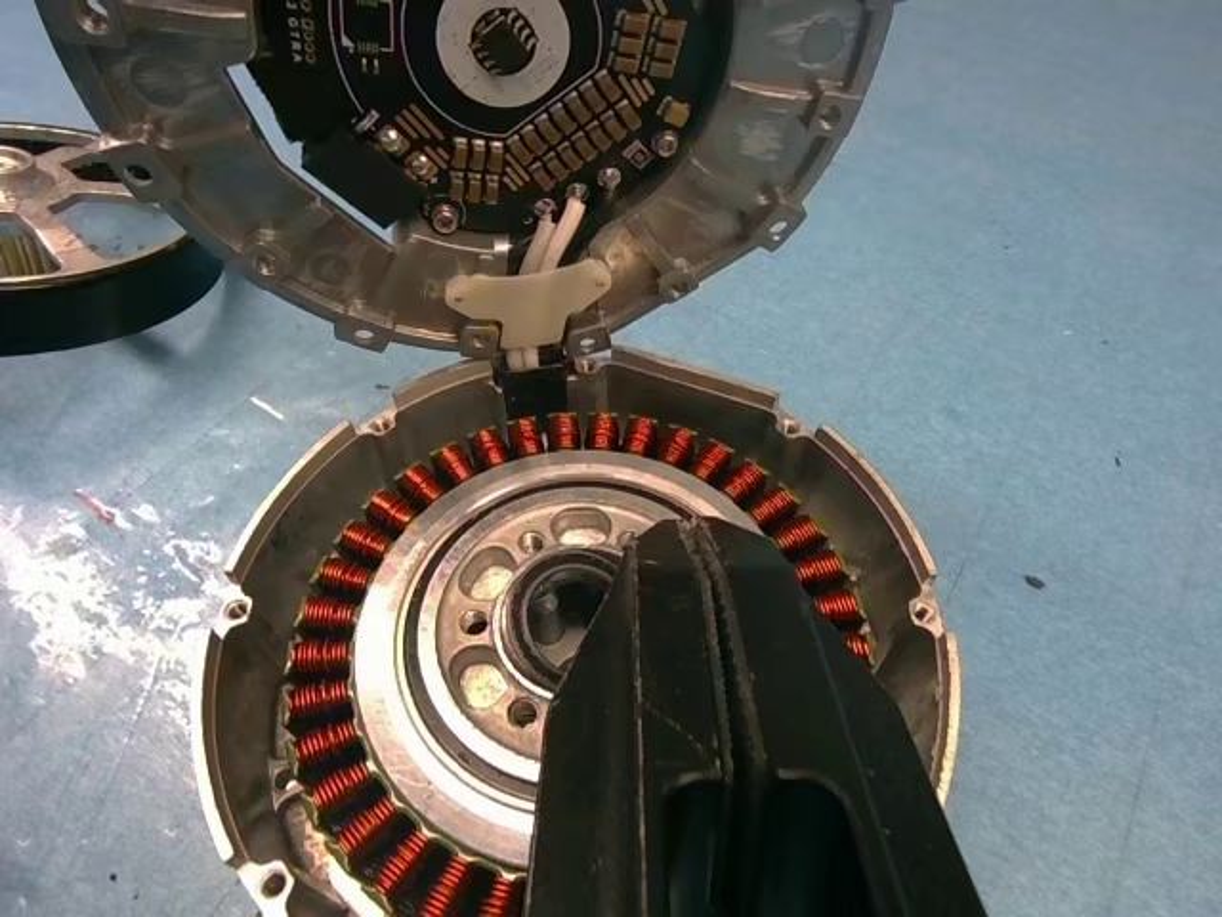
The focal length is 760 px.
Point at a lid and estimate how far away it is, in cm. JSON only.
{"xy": [676, 125], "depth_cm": 10.2}
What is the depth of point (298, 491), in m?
0.110
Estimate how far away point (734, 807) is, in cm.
6.0
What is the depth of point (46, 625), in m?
0.133
